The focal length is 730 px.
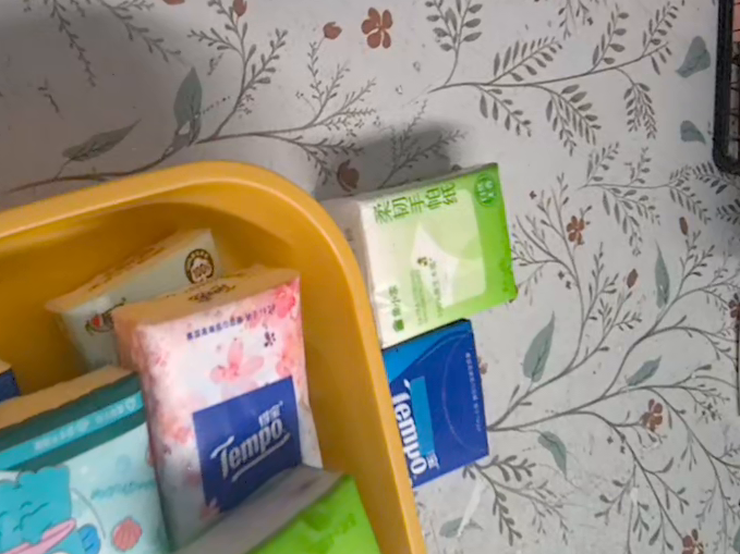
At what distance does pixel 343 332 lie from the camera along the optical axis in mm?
221

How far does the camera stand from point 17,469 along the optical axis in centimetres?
16.6

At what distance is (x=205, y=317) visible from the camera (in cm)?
19.2

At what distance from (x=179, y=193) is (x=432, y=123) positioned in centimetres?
15.2

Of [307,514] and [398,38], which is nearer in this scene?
[307,514]

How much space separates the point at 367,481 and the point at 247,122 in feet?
0.403

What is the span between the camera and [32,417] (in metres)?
0.171

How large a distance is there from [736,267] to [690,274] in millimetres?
43

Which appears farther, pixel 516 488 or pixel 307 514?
pixel 516 488

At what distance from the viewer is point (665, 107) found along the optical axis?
0.412m

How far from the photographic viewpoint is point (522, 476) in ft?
1.168

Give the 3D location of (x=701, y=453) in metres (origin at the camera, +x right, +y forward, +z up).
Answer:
(0.169, 0.439, -0.085)

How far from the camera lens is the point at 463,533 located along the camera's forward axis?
335 millimetres

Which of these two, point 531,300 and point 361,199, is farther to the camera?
point 531,300

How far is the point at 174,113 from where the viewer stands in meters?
0.246

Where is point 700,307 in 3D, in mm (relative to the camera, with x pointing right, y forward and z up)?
(170, 434, -12)

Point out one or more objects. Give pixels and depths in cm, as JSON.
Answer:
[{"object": "green packet", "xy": [439, 254], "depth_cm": 28.4}, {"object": "dark blue packet", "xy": [436, 401], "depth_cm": 28.8}]

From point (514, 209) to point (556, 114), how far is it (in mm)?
50
